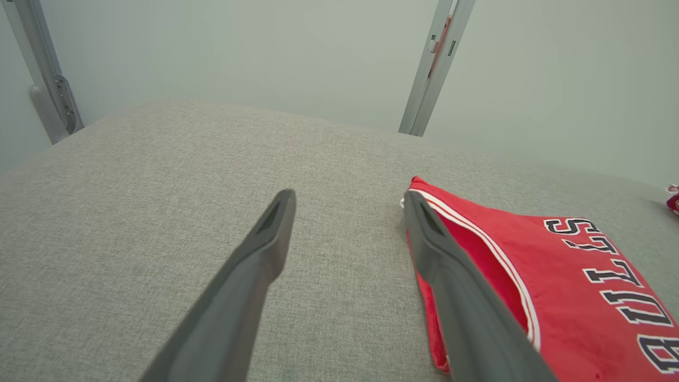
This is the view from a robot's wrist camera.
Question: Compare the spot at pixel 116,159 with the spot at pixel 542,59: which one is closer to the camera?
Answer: spot at pixel 116,159

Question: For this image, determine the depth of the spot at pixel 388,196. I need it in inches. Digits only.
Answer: 11.9

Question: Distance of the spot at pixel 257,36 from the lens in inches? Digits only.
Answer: 26.0

